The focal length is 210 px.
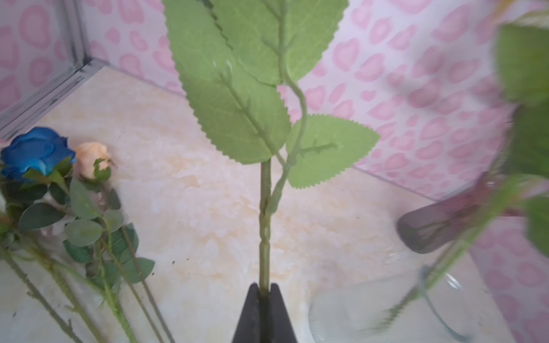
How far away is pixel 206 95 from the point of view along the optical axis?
74 mm

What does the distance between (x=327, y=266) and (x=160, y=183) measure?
1.154ft

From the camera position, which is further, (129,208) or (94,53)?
(94,53)

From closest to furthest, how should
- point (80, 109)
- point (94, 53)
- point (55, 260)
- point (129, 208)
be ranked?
point (55, 260)
point (129, 208)
point (80, 109)
point (94, 53)

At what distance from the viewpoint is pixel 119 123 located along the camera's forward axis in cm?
40.0

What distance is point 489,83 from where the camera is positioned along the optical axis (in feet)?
1.721

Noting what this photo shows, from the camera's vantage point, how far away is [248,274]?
345 millimetres

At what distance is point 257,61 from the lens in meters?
0.073

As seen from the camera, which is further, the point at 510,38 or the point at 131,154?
the point at 131,154

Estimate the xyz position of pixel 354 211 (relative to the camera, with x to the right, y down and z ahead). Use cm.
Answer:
(20.6, 9.8, 55.7)

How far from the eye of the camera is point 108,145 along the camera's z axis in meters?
0.363

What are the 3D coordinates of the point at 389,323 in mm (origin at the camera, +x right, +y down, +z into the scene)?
(130, 162, 243)

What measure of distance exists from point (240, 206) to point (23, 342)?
0.304 metres

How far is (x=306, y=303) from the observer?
360 millimetres

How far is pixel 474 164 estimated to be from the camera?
69.5 cm

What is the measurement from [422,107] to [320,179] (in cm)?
61.3

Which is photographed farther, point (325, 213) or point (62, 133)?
point (325, 213)

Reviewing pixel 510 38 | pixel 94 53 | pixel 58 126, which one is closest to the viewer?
pixel 510 38

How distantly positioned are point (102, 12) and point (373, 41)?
576 mm

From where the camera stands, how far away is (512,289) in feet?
2.034

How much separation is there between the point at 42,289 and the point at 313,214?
446 millimetres

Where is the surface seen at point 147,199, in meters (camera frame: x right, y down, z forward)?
(-0.214, 0.045, 0.340)

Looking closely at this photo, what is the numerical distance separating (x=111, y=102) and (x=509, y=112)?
3.092 ft
